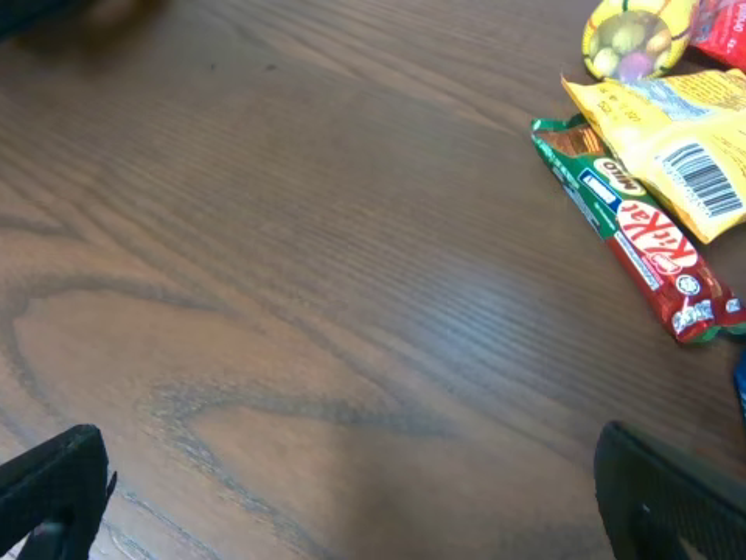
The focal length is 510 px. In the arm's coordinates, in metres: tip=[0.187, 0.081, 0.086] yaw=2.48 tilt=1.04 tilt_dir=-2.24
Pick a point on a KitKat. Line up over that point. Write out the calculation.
KitKat: pixel (644, 234)
Going straight down, the gripper lands at: (342, 539)
Offset right in the picture ≈ 0.134 m
Offset up in the picture ≈ 0.121 m
Picture right, in the arm's axes = (cos(yaw), sin(yaw)) = (cos(2.48), sin(2.48)) = (-0.789, 0.614)
Picture up, in the arm's axes = (-sin(yaw), cos(yaw)) = (-0.614, -0.789)
Move = offset right * picture right + offset up * picture up = 0.134 * (-0.789, 0.614) + 0.121 * (-0.614, -0.789) = (-0.180, -0.013) m
Target = tip + move = (0.187, 0.081) + (-0.180, -0.013) = (0.007, 0.068) m
Distance to move = sqrt((-0.180)^2 + (-0.013)^2) = 0.180 m
Lined up before the move (within 0.02 m)? 0.180 >= 0.02, so no
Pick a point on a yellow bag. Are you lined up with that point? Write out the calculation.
Yellow bag: pixel (721, 148)
Going straight down, the gripper lands at: (342, 539)
Offset right in the picture ≈ 0.169 m
Offset up in the picture ≈ 0.152 m
Picture right, in the arm's axes = (cos(yaw), sin(yaw)) = (cos(2.48), sin(2.48)) = (-0.789, 0.614)
Picture up, in the arm's axes = (-sin(yaw), cos(yaw)) = (-0.614, -0.789)
Move = offset right * picture right + offset up * picture up = 0.169 * (-0.789, 0.614) + 0.152 * (-0.614, -0.789) = (-0.227, -0.016) m
Target = tip + move = (0.187, 0.081) + (-0.227, -0.016) = (-0.040, 0.065) m
Distance to move = sqrt((-0.227)^2 + (-0.016)^2) = 0.228 m
Lined up (within 0.02 m)? 0.228 >= 0.02, so no
